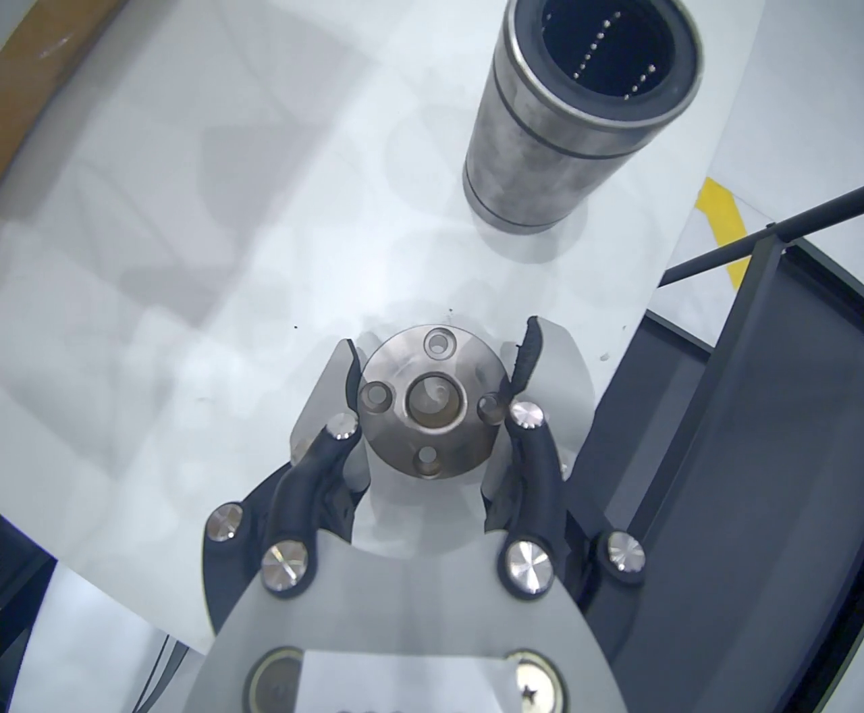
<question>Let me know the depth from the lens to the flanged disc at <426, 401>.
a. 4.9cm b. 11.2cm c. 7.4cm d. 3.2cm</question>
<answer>b</answer>
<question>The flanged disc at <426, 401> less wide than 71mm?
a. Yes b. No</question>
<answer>a</answer>
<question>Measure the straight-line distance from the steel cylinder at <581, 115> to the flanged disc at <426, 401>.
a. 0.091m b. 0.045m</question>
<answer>a</answer>
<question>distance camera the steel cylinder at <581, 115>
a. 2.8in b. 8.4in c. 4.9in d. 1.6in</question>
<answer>a</answer>
